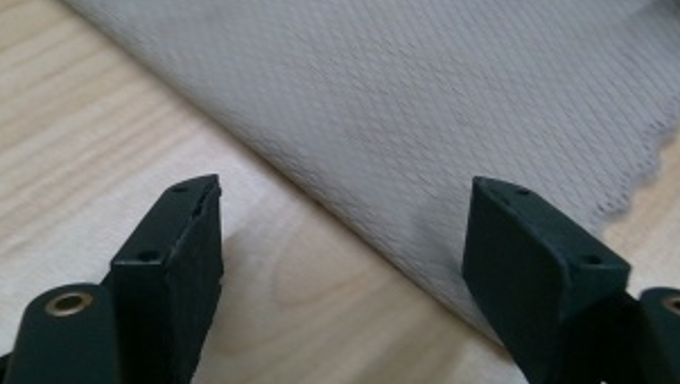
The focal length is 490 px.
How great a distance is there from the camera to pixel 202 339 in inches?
3.03

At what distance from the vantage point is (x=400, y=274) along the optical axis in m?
0.110

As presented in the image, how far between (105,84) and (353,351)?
91 millimetres

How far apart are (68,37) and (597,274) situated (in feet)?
0.441

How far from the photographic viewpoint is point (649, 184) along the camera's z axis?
127mm

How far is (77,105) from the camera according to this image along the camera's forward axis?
0.119 meters

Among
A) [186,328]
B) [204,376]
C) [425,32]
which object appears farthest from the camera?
[425,32]

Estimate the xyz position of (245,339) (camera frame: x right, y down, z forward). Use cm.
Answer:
(-2.0, 3.0, 10.0)

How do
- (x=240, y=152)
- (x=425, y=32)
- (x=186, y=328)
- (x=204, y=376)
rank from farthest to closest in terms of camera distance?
1. (x=425, y=32)
2. (x=240, y=152)
3. (x=204, y=376)
4. (x=186, y=328)

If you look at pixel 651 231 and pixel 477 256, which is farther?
pixel 651 231

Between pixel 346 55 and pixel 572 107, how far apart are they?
6.1 cm

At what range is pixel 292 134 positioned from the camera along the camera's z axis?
4.76 inches

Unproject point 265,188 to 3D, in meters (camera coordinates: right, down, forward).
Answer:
(-0.018, -0.001, 0.114)

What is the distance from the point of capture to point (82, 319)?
0.190ft

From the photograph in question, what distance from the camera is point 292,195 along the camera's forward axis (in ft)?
0.375

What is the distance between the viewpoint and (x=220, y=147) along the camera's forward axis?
118mm

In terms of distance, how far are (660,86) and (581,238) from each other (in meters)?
0.093

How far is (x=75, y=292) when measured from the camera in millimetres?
62

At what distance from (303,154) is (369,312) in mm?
40

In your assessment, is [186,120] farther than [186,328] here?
Yes

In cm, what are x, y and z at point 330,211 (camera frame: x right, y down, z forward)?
(-0.2, 0.4, 11.3)

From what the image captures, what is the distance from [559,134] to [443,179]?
34mm

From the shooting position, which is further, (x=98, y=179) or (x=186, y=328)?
(x=98, y=179)
